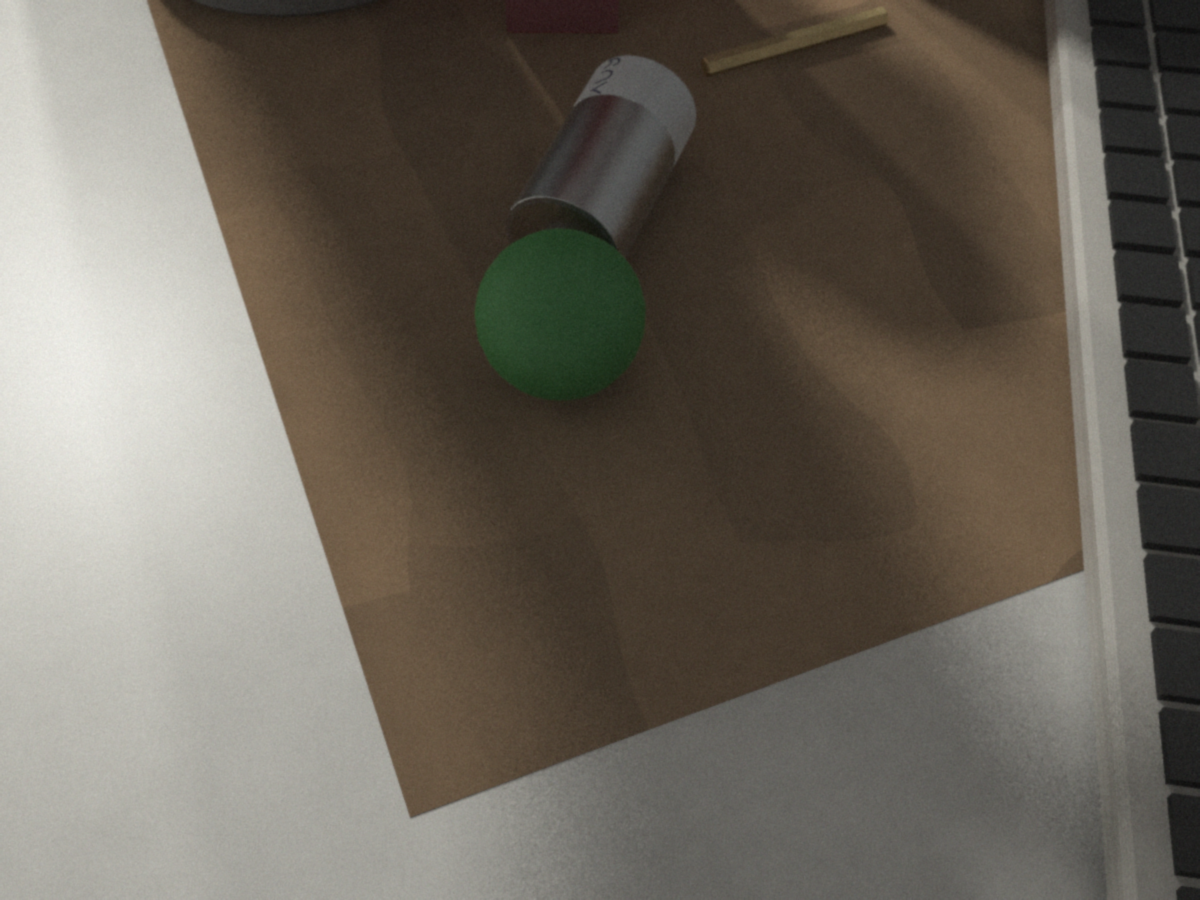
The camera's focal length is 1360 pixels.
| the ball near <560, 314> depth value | 320 millimeters. |
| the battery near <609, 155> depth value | 360 millimeters. |
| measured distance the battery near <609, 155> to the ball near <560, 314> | 62 millimeters. |
